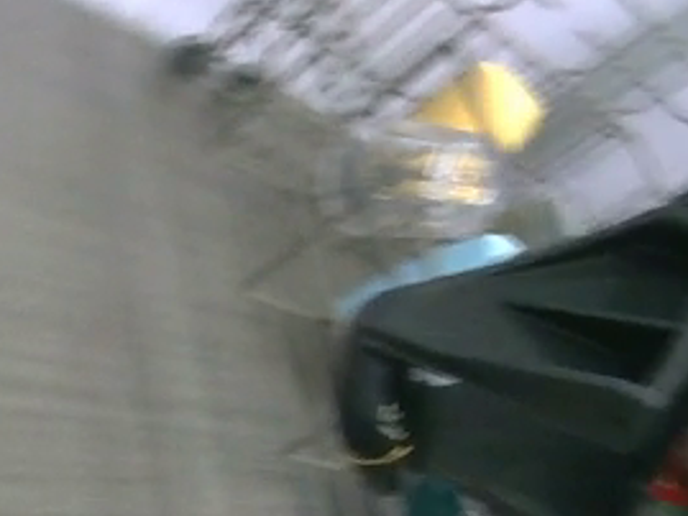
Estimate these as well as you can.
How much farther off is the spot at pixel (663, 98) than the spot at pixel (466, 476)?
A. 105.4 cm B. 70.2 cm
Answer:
B
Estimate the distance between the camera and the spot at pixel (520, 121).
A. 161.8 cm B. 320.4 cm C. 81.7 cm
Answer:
C
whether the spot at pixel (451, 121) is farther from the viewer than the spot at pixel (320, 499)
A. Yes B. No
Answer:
A
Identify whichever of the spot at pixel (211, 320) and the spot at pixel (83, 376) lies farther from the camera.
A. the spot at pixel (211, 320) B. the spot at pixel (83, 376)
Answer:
A
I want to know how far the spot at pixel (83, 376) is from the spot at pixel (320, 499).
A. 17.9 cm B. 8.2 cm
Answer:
A
